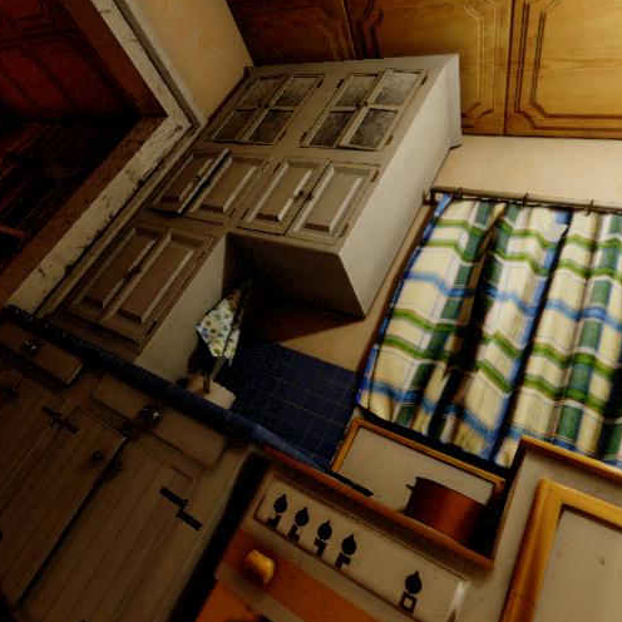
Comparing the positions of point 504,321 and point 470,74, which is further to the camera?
point 470,74

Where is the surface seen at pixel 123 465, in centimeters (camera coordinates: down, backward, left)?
(48, -122, 57)

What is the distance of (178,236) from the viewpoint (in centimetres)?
200

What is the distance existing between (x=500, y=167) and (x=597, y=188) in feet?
1.61

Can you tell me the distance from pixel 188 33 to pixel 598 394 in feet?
8.92

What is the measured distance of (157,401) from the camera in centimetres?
131

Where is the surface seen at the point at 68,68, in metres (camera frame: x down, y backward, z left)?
(-2.22, -3.88, 2.23)

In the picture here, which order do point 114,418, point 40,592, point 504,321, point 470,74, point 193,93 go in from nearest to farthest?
point 40,592
point 114,418
point 504,321
point 470,74
point 193,93

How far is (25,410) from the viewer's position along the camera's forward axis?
150cm

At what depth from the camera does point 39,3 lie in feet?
10.9

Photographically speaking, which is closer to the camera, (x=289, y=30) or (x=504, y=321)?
(x=504, y=321)

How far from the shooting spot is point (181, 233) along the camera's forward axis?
78.9 inches

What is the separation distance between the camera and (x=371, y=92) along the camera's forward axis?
210 centimetres

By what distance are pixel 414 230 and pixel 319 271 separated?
72 cm

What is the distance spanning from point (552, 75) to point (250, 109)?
1.61m

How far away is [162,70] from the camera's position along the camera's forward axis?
226cm

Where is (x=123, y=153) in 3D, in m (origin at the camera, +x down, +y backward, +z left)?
(-0.87, -2.31, 1.04)

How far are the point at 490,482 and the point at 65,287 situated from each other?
6.97ft

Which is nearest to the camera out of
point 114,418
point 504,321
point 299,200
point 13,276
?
point 114,418

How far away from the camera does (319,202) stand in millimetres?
1815

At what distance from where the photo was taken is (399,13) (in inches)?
82.5

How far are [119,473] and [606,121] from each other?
2.66 meters

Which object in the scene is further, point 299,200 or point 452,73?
point 452,73
